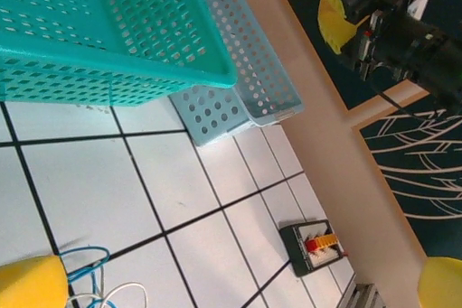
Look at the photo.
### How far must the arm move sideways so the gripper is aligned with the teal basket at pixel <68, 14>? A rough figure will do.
17 centimetres left or so.

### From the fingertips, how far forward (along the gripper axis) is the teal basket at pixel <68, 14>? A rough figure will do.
Approximately 30 centimetres.

